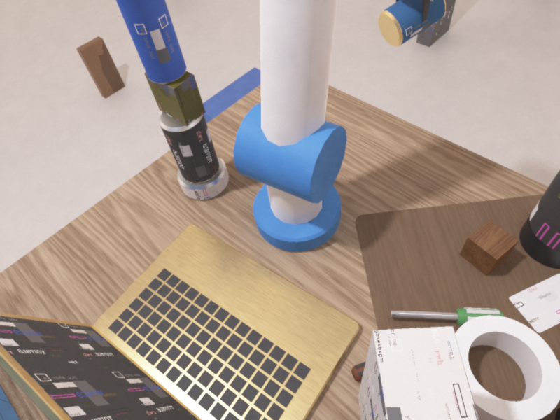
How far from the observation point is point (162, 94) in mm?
569

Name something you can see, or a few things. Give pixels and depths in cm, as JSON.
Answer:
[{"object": "screwdriver", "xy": [458, 316], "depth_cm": 52.5}, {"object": "laptop", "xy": [185, 344], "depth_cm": 54.2}, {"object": "box", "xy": [179, 99], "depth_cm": 55.0}, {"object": "can", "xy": [408, 19], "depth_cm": 77.2}]

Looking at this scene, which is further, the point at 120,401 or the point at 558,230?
the point at 558,230

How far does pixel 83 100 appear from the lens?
2453mm

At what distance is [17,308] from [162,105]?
374mm

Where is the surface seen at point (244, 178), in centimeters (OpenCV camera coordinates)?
(-6.3, -5.5, 72.6)

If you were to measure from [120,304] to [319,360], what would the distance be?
294mm

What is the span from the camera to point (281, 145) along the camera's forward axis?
0.50m

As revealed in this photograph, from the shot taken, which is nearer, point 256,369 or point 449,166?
point 256,369

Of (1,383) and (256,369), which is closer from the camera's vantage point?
(256,369)

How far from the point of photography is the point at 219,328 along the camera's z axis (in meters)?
0.55

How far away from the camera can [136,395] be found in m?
0.45

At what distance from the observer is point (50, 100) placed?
8.161 ft

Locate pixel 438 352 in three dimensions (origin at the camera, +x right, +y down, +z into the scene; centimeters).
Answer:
(11.8, 10.6, 30.5)

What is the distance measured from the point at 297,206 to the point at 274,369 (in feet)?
0.71

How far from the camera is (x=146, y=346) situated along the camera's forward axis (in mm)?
546

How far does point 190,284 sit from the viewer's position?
59.7 cm

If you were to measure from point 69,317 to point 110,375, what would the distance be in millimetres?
188
